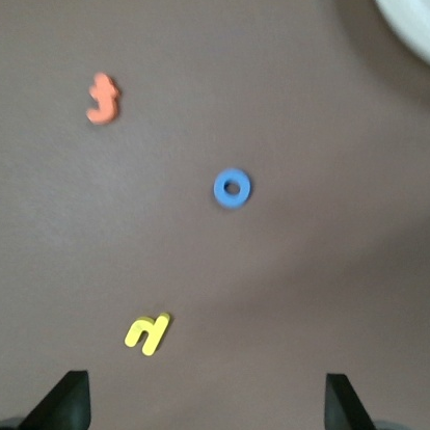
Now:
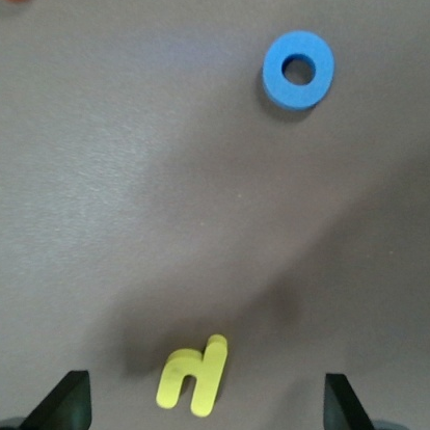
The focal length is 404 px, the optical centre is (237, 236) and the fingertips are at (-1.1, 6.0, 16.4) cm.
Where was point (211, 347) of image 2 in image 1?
[160, 318]
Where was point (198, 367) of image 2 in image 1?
[150, 327]
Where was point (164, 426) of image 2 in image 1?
[126, 358]
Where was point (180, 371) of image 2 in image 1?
[140, 327]
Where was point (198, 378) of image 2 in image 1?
[150, 333]
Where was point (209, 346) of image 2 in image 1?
[159, 317]
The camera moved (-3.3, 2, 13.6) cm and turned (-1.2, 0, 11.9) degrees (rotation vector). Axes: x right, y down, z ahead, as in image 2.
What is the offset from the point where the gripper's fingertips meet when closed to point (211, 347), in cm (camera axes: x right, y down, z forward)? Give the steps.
Match in image 1: (160, 318)
Lens distortion: small
Without the rotation = (160, 318) rotated by (1.2, 0, -11.9) degrees = (178, 323)
Shift in x = 178 - 211 = -33 px
Pixels from centre = 178 - 237 = -59 px
Depth = (focal length * move right - pixels from centre * move ahead) / shift = (404 * (-3.3) - (-59) * 13.6) / (-33) = (-1333.2 - (-802.4)) / (-33) = -530.8 / (-33) = 16.1 cm
Right of the camera = (x - centre x) * depth / focal length = (211 - 237) * 16.1 / 404 = -1.0 cm
Down from the camera = (y - centre y) * depth / focal length = (347 - 236) * 16.1 / 404 = 4.4 cm
From the fingertips = (right, down, depth) - fingertips = (-1.0, 4.4, 16.1) - (-1.1, 6.0, 16.4) = (0.1, -1.6, -0.3) cm
Between the fingers? maybe
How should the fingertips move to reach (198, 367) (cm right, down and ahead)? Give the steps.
Match in image 1: (150, 327)
Lens distortion: small
Without the rotation = (150, 327) rotated by (1.2, 0, -11.9) degrees = (170, 334)
Shift in y = 334 - 367 = -33 px
Pixels from centre = 334 - 236 = 98 px
Depth = (focal length * move down - pixels from centre * move ahead) / shift = (404 * 2 - 98 * 13.6) / (-33) = (808 - 1332.8) / (-33) = -524.8 / (-33) = 15.9 cm
Right of the camera = (x - centre x) * depth / focal length = (198 - 237) * 15.9 / 404 = -1.5 cm
Down from the camera = (y - centre y) * depth / focal length = (367 - 236) * 15.9 / 404 = 5.2 cm
From the fingertips = (right, down, depth) - fingertips = (-1.5, 5.2, 15.9) - (-1.1, 6.0, 16.4) = (-0.4, -0.8, -0.5) cm
Between the fingers? yes
